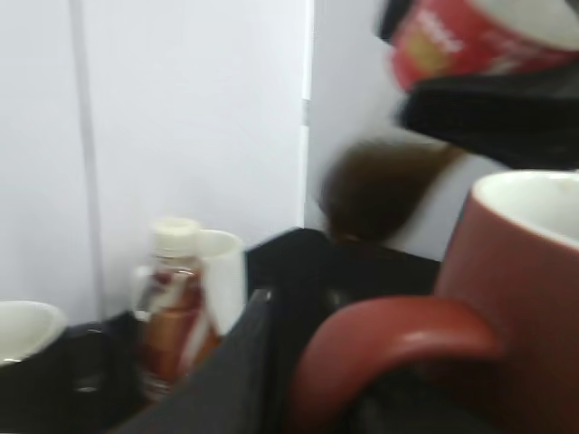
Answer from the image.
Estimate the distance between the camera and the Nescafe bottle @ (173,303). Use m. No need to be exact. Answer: around 0.30 m
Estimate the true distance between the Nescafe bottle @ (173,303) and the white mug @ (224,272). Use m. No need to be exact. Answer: around 0.15 m
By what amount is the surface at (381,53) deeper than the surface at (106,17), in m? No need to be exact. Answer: around 0.27 m
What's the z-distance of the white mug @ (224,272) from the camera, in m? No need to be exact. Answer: around 0.44 m
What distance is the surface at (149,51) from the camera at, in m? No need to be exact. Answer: around 0.47 m
